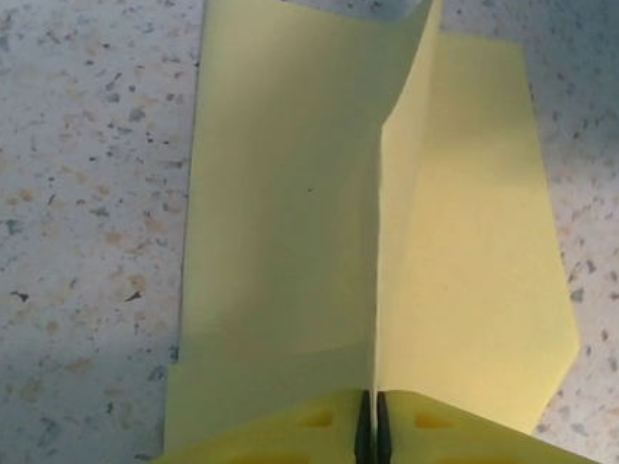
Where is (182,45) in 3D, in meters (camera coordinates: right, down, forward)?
(-0.033, -0.048, 0.148)

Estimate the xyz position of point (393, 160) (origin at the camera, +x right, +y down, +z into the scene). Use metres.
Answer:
(0.022, -0.018, 0.144)

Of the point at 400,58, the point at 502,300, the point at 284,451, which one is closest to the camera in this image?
the point at 284,451

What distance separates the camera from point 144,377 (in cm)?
11.9

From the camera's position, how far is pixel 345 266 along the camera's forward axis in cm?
13.3

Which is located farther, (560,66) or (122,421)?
(560,66)

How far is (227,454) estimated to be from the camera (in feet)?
0.23

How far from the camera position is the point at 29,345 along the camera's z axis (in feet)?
0.39

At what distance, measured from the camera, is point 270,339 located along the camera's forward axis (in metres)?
0.12

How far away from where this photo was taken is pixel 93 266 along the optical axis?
125 millimetres

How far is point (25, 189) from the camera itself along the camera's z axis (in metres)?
0.13

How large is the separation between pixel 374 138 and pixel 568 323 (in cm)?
6.8

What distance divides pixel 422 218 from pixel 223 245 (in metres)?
0.05

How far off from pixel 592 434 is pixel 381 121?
0.09 meters

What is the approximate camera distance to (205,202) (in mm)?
134

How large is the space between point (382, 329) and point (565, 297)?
0.05 m

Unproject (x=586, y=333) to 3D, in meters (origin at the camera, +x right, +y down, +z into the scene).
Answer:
(0.070, 0.026, 0.137)

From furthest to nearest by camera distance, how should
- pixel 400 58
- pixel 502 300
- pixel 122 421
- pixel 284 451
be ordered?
pixel 400 58
pixel 502 300
pixel 122 421
pixel 284 451

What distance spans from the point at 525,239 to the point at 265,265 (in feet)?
0.22

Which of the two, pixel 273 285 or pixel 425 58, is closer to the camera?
pixel 273 285

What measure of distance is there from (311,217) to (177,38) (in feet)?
0.19

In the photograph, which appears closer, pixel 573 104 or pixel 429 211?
pixel 429 211

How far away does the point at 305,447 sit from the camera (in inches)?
2.84
